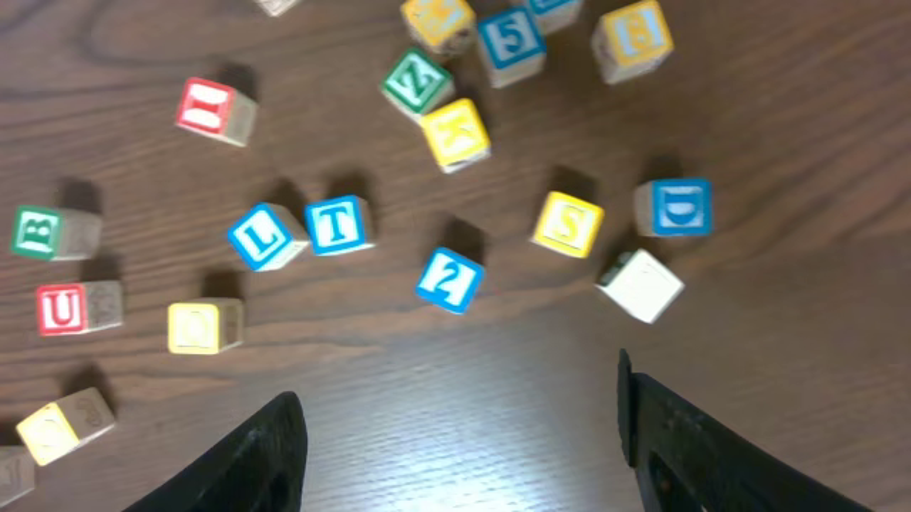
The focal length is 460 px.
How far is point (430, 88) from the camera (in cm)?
26.1
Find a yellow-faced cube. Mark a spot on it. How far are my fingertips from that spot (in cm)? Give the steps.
Where the fingertips would meet: pixel (449, 423), depth ≈ 9.5 cm
Yellow-faced cube: pixel (571, 215), depth ≈ 25.7 cm
Ahead = object depth − fingertip depth = 25.7 − 9.5 = 16.2 cm
Right of the fingertips ≈ 6.7 cm
Down from the fingertips ≈ -5.6 cm
Total distance = √(ahead² + right² + down²) = √(16.2² + 6.7² + (-5.6)²) = 18.4 cm
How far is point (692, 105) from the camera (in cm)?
28.1
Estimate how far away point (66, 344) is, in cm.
31.1
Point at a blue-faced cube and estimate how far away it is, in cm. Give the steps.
Pixel: (266, 236)
Edges: (243, 258), (292, 217)
Apparent size = √((292 − 243)² + (258 − 217)²) = 64 px
True size ≈ 3.7 cm
Distance = focal length × true size ÷ apparent size = 460 × 3.7 ÷ 64 = 26.6 cm
